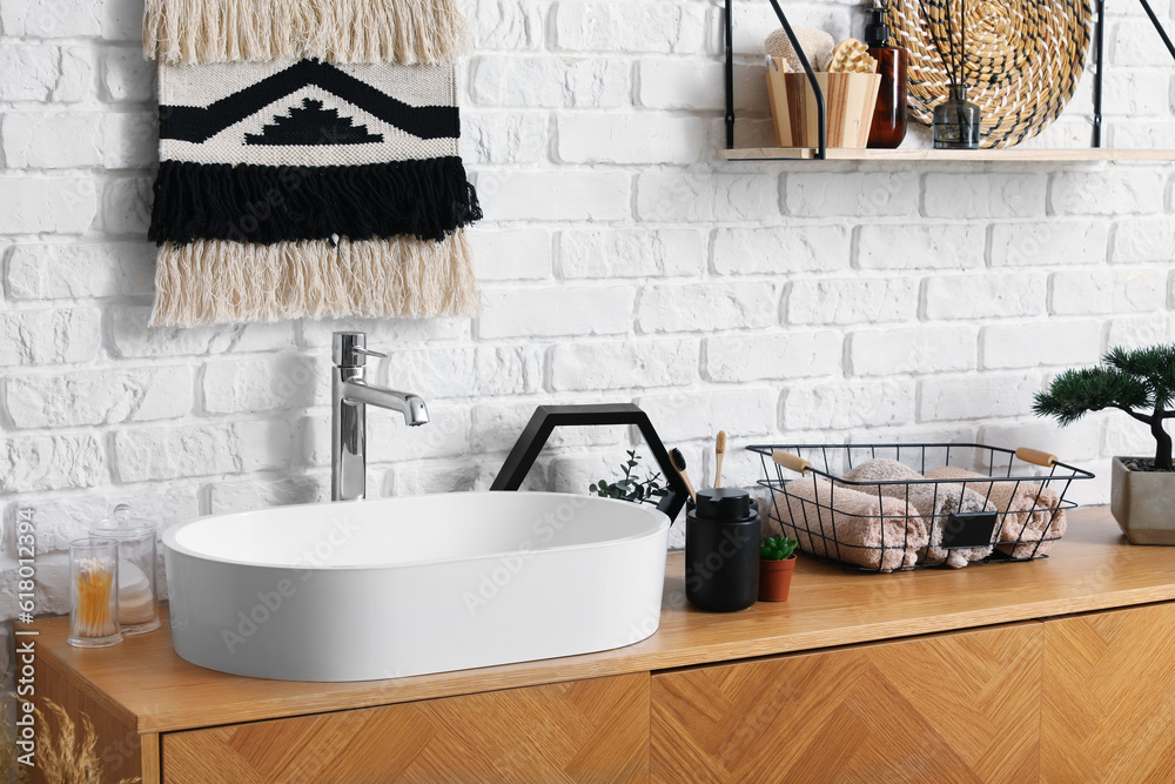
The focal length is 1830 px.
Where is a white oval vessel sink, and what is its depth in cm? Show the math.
Pixel: (414, 584)
Opposite edges: (170, 598), (664, 567)
Size in pixels = sqrt((664 - 170)^2 + (598 - 567)^2) = 495 px
Real size ≈ 49.4 cm
Depth = focal length * real size / size in pixels = 1830 * 49.4 / 495 = 182.6 cm
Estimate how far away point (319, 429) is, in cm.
211.3
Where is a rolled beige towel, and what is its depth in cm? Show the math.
Pixel: (926, 504)
Opposite edges: (865, 461), (991, 554)
Size in pixels = sqrt((991 - 865)^2 + (554 - 461)^2) = 157 px
Real size ≈ 18.5 cm
Depth = focal length * real size / size in pixels = 1830 * 18.5 / 157 = 215.6 cm
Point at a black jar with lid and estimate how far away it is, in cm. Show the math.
Pixel: (722, 550)
Opposite edges: (722, 488), (722, 611)
Size in pixels = 611 - 488 = 123 px
Real size ≈ 13.5 cm
Depth = focal length * real size / size in pixels = 1830 * 13.5 / 123 = 200.9 cm
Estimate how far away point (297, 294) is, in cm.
205.4
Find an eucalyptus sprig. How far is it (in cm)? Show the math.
Pixel: (631, 484)
Opposite edges: (588, 487), (667, 488)
Size in pixels = sqrt((667 - 588)^2 + (488 - 487)^2) = 79 px
Real size ≈ 9.6 cm
Depth = focal length * real size / size in pixels = 1830 * 9.6 / 79 = 222.4 cm
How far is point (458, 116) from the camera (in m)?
2.104
